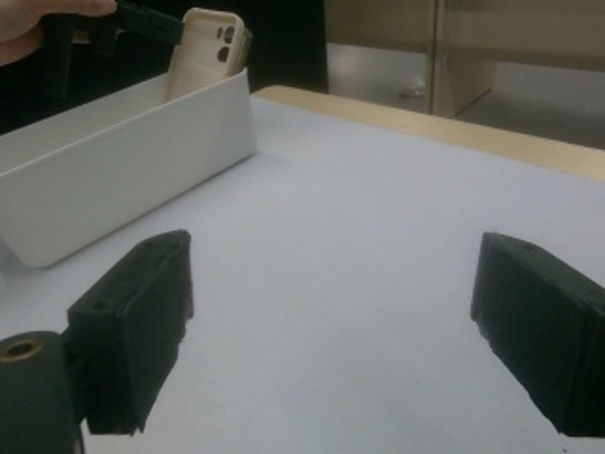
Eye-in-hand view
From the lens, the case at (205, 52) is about 44.9 cm away.
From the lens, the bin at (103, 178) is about 35.8 cm away.
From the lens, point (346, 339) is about 26.2 cm away.
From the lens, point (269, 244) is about 34.7 cm away.
